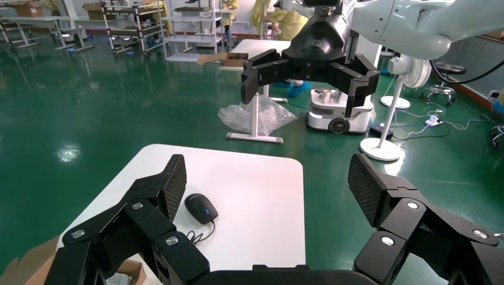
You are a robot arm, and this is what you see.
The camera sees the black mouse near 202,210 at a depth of 0.61 meters.
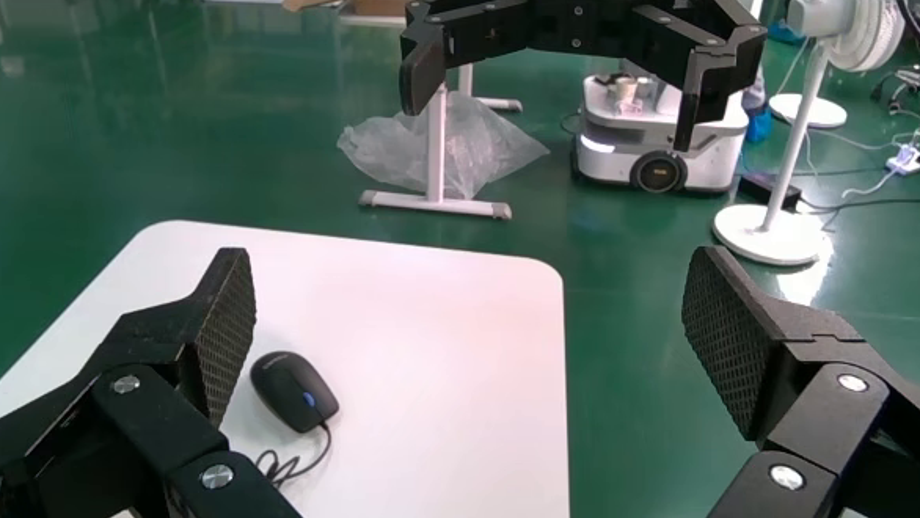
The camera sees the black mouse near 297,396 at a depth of 0.61 meters.
